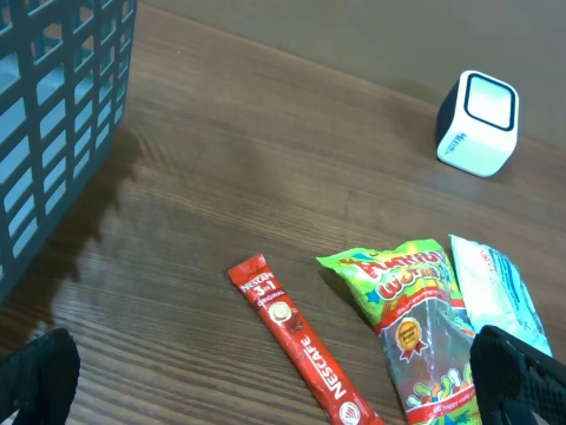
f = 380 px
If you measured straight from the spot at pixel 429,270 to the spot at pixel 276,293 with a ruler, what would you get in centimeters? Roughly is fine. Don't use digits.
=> thirteen centimetres
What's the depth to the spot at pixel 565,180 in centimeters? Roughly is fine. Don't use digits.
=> fifty-nine centimetres
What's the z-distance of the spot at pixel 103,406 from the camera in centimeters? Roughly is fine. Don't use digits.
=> twenty-three centimetres
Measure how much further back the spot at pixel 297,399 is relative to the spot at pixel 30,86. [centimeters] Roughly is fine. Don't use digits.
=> nine centimetres
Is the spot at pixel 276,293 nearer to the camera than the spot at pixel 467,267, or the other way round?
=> the spot at pixel 276,293
